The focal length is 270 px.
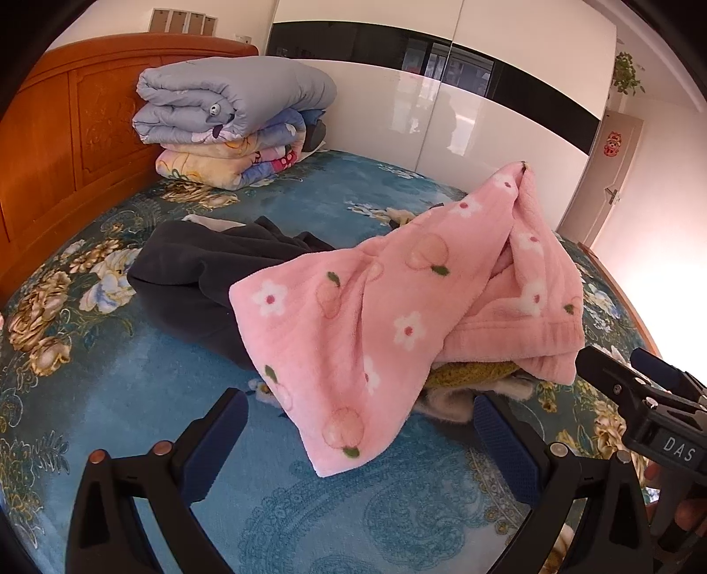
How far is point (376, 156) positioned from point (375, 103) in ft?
1.041

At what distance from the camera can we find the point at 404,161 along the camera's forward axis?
4.415 ft

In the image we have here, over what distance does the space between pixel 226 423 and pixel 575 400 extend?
54.7 centimetres

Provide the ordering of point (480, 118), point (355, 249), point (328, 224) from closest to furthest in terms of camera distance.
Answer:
point (355, 249), point (328, 224), point (480, 118)

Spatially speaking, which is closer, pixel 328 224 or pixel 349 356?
pixel 349 356

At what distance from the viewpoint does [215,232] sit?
0.323 m

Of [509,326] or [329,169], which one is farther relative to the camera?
[329,169]

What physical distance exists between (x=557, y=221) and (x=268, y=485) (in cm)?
192.8

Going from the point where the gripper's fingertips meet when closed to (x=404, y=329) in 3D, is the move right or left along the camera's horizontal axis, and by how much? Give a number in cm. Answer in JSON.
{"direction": "right", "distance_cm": 4.0}

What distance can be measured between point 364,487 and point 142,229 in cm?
68.5

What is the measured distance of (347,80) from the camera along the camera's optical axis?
1.054 m

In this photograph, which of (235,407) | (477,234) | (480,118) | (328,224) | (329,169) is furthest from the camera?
(480,118)

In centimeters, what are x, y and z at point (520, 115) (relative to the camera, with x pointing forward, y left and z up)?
(100.8, -90.3, 107.8)

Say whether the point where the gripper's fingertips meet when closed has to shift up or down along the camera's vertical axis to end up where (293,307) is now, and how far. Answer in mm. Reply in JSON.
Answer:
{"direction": "up", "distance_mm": 38}

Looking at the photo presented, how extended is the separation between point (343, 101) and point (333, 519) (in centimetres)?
162.1

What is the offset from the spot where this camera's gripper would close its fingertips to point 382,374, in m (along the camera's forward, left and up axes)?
(0.097, -0.022, -0.020)

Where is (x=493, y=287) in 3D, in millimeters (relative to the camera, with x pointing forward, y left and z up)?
(229, -126, 21)

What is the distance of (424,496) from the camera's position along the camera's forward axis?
0.242 meters

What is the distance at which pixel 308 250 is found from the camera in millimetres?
373

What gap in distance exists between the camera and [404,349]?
22.1 cm

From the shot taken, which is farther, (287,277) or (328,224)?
(328,224)

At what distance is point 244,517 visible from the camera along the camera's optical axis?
7.58 inches

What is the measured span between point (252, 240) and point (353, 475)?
31.4 centimetres

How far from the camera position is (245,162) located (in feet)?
2.130

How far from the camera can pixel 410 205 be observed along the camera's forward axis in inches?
32.37

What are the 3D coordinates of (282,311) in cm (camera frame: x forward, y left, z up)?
(24.0, 6.7, -0.1)

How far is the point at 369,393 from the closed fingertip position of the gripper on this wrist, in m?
0.110
